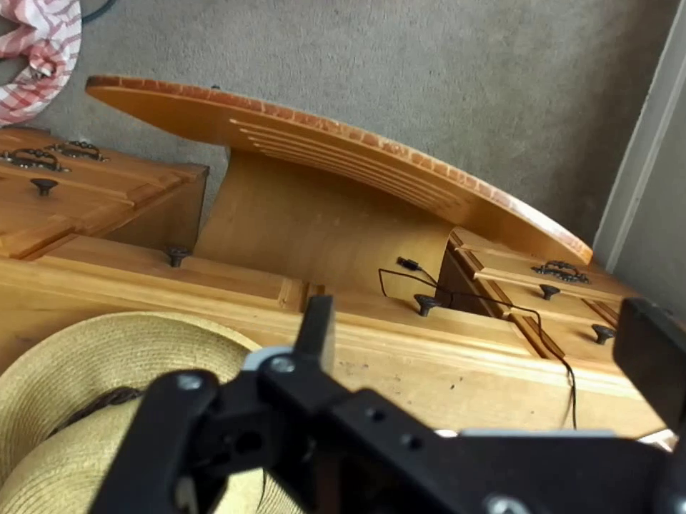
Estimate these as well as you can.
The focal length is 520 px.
**Question:** What's the distance from my viewpoint to pixel column 495, row 263, in mm?
**Answer:** 896 mm

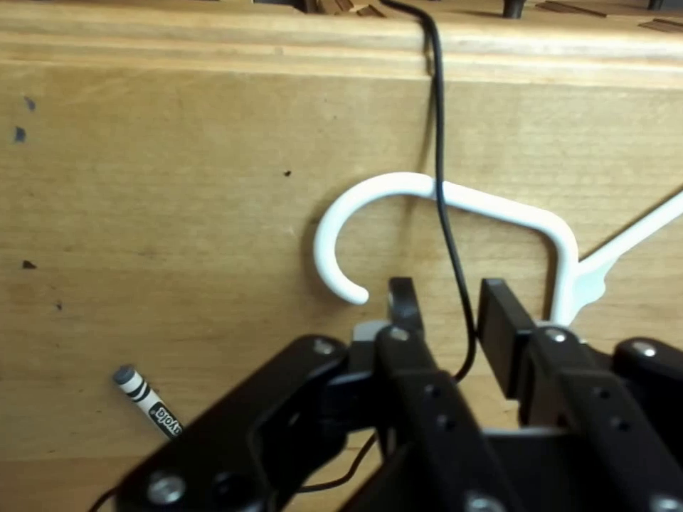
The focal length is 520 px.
**Question:** What's the distance from my viewpoint to pixel column 270, row 22, in mm?
**Answer:** 168 mm

